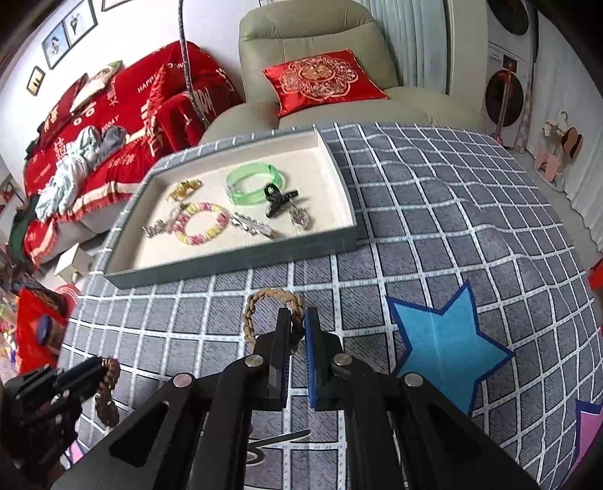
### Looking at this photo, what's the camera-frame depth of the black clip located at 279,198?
9.6 inches

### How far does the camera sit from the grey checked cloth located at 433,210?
8.7 inches

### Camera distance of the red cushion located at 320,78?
26.5 inches

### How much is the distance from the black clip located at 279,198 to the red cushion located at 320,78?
29.5 inches

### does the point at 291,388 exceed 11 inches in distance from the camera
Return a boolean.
False

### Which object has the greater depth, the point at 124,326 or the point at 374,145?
The point at 374,145

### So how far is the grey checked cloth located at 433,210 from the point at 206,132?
28.2 inches

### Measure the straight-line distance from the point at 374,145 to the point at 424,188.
4.8 inches

